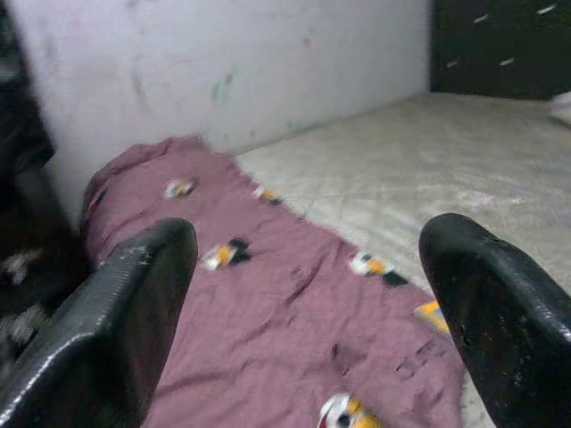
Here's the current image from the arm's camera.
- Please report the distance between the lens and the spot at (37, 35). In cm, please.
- 107.5 cm
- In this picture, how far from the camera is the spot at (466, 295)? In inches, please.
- 3.1 in
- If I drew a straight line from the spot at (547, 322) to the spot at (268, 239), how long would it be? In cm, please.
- 77.5 cm
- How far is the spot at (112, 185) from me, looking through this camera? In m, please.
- 1.152 m
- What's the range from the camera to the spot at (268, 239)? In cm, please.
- 82.6 cm
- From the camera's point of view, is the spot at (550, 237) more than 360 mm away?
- yes
